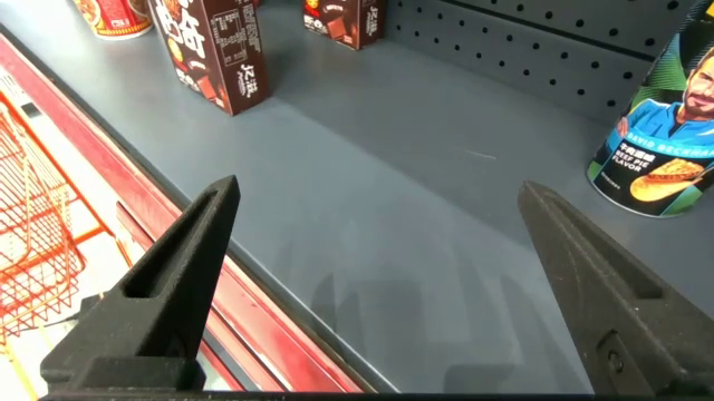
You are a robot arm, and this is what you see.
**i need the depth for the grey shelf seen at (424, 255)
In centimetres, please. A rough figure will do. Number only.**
24

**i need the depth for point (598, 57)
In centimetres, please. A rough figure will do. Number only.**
31

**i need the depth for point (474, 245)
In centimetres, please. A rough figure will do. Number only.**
24

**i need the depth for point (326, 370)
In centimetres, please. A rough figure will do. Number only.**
20

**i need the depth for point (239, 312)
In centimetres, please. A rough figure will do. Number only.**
24

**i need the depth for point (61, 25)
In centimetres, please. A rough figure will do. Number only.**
48

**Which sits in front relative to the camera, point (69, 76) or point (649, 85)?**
point (649, 85)

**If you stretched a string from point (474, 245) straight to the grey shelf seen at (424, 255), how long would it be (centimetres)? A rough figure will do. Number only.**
4

